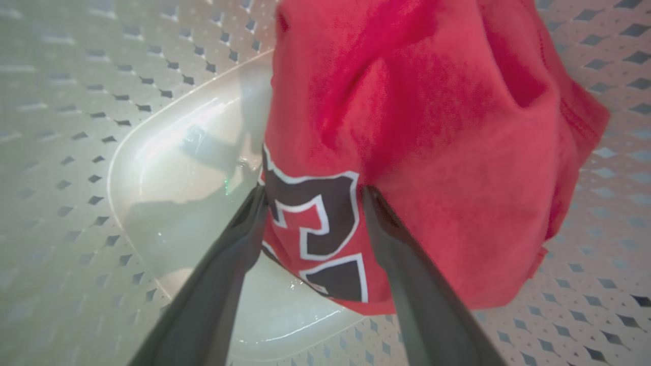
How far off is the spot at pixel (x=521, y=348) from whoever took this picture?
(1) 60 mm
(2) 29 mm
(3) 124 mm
(3)
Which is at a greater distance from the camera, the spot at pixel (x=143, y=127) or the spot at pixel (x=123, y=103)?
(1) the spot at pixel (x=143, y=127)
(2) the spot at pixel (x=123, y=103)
(1)
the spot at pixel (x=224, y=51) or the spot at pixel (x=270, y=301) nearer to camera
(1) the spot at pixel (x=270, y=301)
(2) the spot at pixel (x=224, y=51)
(2)
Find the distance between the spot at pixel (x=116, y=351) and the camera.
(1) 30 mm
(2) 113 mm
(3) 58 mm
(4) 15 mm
(2)
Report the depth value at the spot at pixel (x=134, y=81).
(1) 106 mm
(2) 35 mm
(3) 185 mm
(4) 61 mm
(1)
